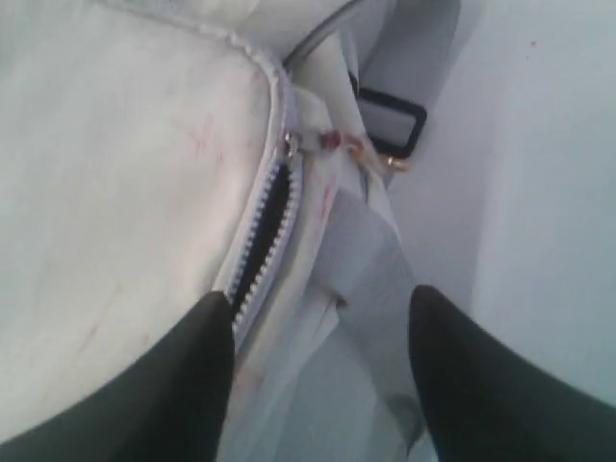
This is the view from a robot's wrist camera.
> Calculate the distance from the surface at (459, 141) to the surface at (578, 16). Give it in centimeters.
8.6 centimeters
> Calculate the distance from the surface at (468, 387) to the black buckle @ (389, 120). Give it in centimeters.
19.1 centimeters
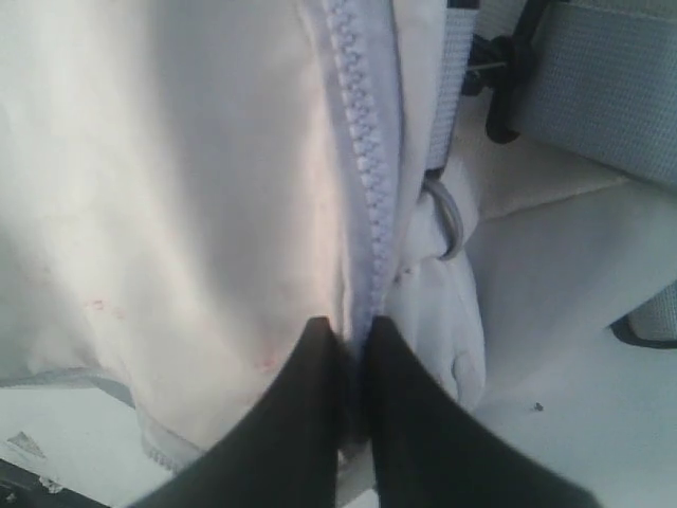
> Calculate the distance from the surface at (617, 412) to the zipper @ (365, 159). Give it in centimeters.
16.7 centimeters
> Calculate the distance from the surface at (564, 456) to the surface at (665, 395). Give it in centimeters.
5.1 centimeters
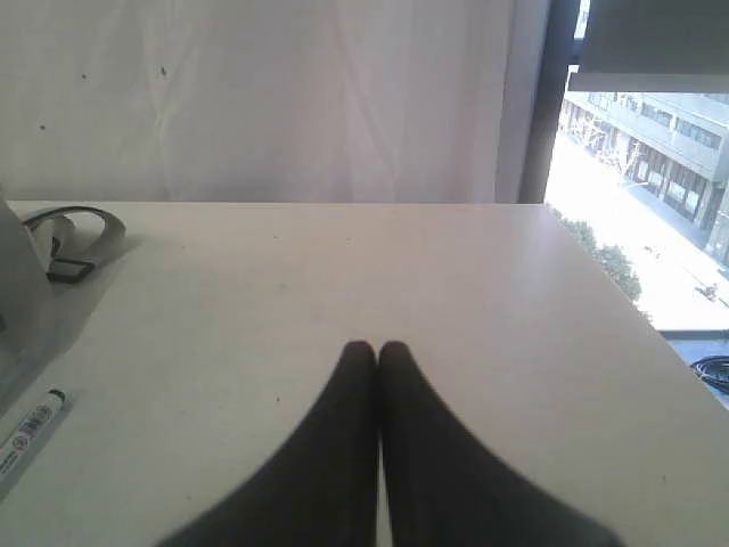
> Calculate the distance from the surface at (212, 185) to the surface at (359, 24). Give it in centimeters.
28.3 centimeters
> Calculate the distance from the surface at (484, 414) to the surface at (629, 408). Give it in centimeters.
10.7 centimeters
